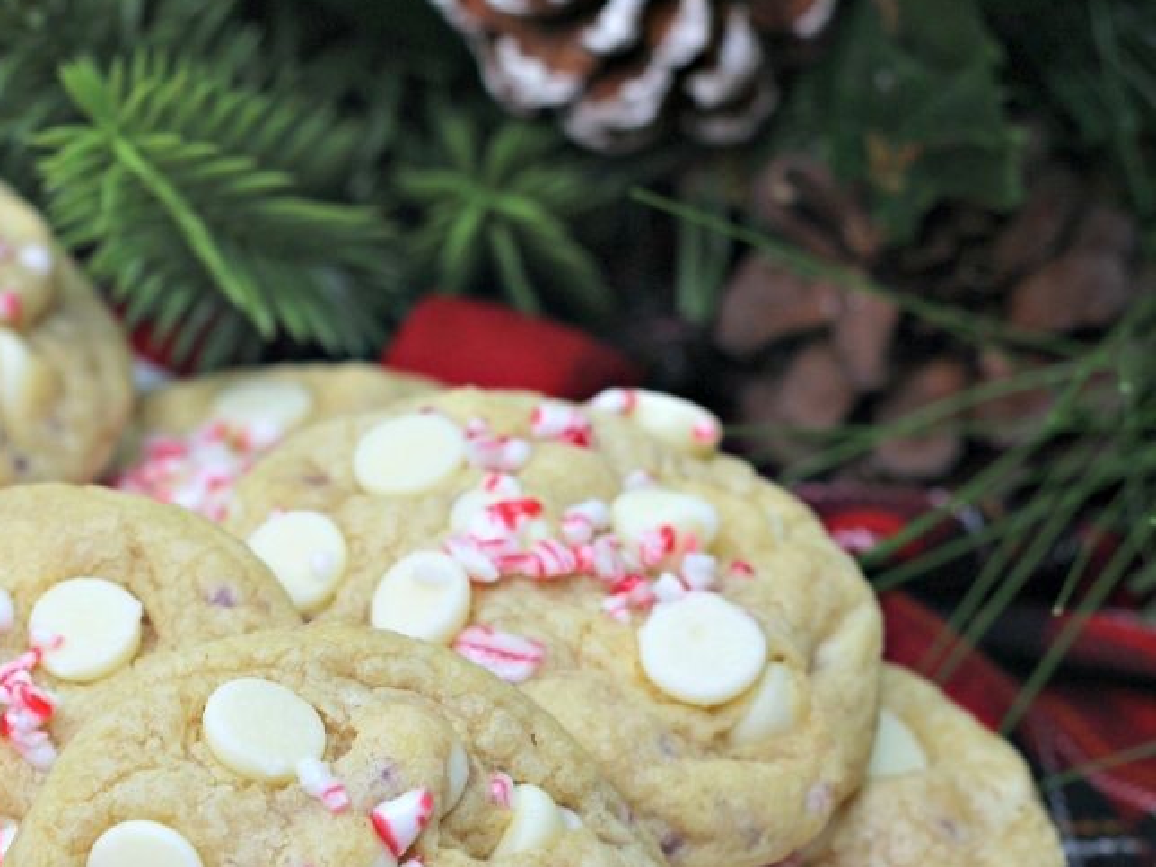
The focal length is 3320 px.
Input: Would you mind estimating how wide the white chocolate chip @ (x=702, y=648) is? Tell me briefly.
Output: 13 mm
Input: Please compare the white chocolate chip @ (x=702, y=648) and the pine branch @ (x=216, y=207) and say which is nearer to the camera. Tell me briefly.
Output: the white chocolate chip
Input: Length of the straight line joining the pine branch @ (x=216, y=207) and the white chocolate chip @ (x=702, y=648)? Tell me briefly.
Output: ~106 mm
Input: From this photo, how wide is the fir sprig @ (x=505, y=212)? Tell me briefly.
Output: About 32 mm across.
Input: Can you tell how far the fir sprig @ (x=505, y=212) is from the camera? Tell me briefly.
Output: Looks like 443 mm.
